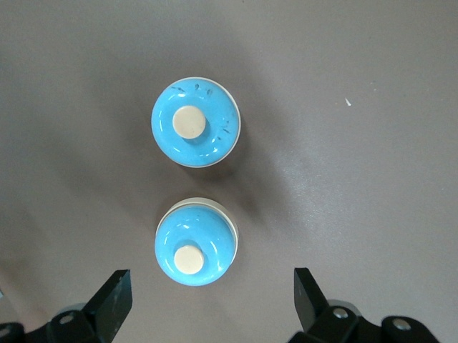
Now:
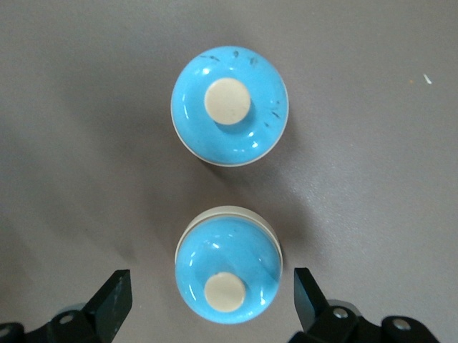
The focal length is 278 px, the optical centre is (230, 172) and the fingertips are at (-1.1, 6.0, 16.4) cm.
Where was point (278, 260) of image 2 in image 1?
[232, 238]
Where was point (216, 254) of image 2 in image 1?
[184, 232]
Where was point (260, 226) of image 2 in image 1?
[219, 213]
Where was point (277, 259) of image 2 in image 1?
[232, 237]
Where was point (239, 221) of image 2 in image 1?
[203, 209]
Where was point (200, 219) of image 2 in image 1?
[176, 206]
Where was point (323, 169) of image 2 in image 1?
[270, 169]
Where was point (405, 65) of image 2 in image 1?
[331, 91]
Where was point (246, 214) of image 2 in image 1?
[210, 204]
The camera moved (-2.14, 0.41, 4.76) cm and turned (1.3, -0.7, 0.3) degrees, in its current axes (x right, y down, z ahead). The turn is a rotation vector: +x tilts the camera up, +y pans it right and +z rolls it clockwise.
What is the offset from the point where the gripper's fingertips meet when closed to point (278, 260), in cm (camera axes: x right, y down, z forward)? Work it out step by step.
Same point in image 1: (232, 238)
Lens distortion: small
Corrected for the turn = (232, 238) rotated by (-1.3, 0.7, -0.3) degrees = (236, 245)
Shift in x = 236 − 278 = -42 px
Pixels from centre = 236 − 230 = 6 px
Depth = (focal length × move right − pixels from centre × move ahead) ÷ shift = (278 × (-2.14) − 6 × 4.76) ÷ (-42) = (-594.92 − 28.56) ÷ (-42) = -623.48 ÷ (-42) = 14.8 cm
Right of the camera = (x − centre x) × depth ÷ focal length = (278 − 230) × 14.8 ÷ 278 = 2.6 cm
Down from the camera = (y − centre y) × depth ÷ focal length = (260 − 172) × 14.8 ÷ 278 = 4.7 cm
Offset = (right, down, depth) − fingertips = (2.6, 4.7, 14.8) − (-1.1, 6.0, 16.4) = (3.7, -1.3, -1.6) cm
If I closed now, would that point be between the fingertips? maybe
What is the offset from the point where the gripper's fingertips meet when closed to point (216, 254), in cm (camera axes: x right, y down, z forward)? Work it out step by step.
Same point in image 1: (184, 232)
Lens distortion: small
Corrected for the turn = (184, 232) rotated by (-1.3, 0.7, -0.3) degrees = (188, 239)
Shift in x = 188 − 216 = -28 px
Pixels from centre = 188 − 230 = -42 px
Depth = (focal length × move right − pixels from centre × move ahead) ÷ shift = (278 × (-2.14) − (-42) × 4.76) ÷ (-28) = (-594.92 − (-199.92)) ÷ (-28) = -395 ÷ (-28) = 14.1 cm
Right of the camera = (x − centre x) × depth ÷ focal length = (216 − 230) × 14.1 ÷ 278 = -0.7 cm
Down from the camera = (y − centre y) × depth ÷ focal length = (254 − 172) × 14.1 ÷ 278 = 4.2 cm
Offset = (right, down, depth) − fingertips = (-0.7, 4.2, 14.1) − (-1.1, 6.0, 16.4) = (0.4, -1.8, -2.3) cm
If I closed now, would that point be between the fingertips? no
